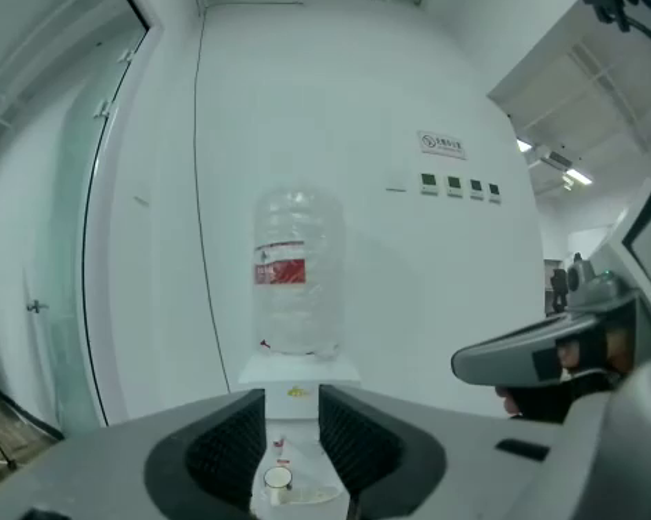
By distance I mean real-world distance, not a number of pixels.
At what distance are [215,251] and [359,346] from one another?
600 mm

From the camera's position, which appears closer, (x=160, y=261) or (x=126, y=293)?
(x=126, y=293)

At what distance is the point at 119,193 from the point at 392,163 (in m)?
0.973

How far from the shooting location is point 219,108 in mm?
720

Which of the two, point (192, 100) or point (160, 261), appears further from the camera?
point (192, 100)

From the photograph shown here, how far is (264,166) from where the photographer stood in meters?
0.715

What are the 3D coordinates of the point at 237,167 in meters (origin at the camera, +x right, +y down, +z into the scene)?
(-0.311, -0.349, 0.699)

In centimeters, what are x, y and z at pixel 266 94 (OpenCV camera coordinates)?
(-22.4, -72.2, 76.0)

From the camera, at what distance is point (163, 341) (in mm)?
571

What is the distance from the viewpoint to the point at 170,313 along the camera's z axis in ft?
1.935

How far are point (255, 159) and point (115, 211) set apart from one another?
513 mm

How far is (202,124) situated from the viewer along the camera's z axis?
699 mm

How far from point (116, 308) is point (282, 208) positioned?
0.579 meters

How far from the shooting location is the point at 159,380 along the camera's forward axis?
1.751 feet

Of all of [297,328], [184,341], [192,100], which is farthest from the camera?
[192,100]

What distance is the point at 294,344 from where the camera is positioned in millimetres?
463

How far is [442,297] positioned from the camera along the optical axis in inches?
29.87
